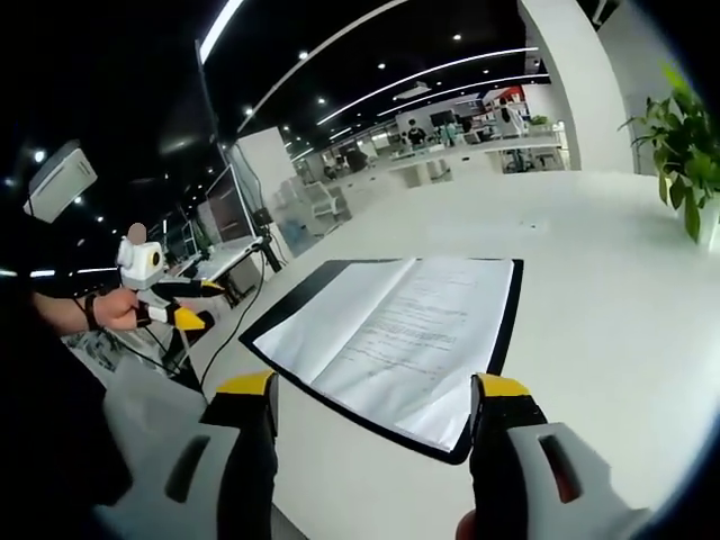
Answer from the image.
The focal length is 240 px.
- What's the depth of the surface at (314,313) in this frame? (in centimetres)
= 42.8
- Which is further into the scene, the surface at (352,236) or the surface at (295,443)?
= surface at (352,236)
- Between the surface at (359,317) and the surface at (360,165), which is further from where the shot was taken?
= surface at (360,165)
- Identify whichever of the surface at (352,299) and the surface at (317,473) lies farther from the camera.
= surface at (352,299)
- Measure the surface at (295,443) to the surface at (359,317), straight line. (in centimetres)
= 20.6
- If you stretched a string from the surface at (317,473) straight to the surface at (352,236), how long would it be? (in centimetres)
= 67.7
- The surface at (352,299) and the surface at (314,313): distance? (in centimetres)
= 7.8
